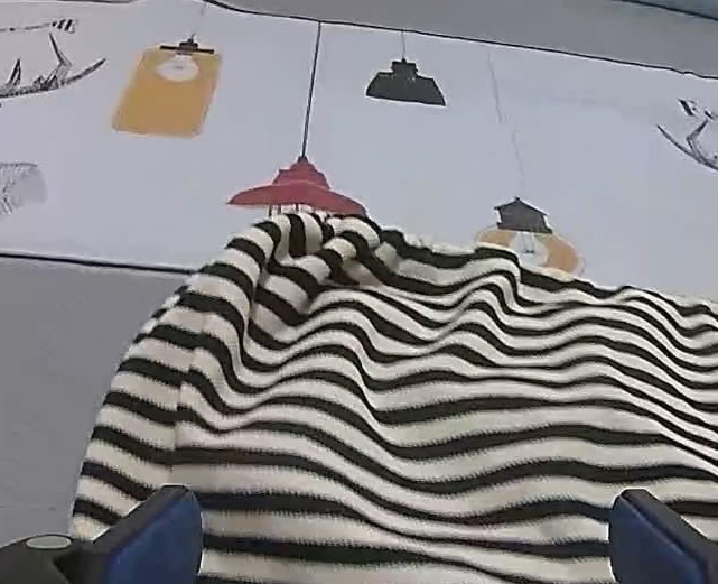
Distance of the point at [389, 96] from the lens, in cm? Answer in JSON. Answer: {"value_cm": 59.7}
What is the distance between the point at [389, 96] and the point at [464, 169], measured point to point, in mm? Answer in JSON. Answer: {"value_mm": 98}
